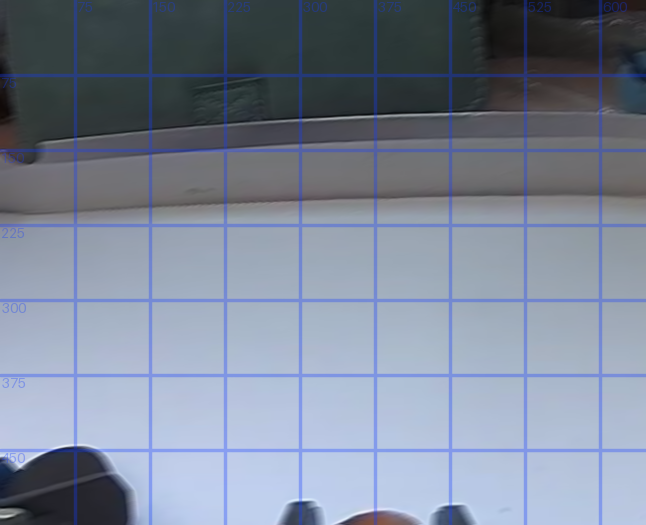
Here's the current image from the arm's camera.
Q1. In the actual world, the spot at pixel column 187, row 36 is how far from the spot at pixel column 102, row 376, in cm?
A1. 15.0

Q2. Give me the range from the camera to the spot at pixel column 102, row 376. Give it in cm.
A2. 23.2

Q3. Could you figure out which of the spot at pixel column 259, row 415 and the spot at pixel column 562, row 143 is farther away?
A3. spot at pixel column 562, row 143

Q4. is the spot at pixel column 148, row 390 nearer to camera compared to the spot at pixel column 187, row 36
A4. yes

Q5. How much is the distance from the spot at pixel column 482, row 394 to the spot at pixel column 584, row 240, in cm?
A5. 6.9

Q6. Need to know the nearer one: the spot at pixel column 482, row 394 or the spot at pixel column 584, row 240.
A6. spot at pixel column 482, row 394

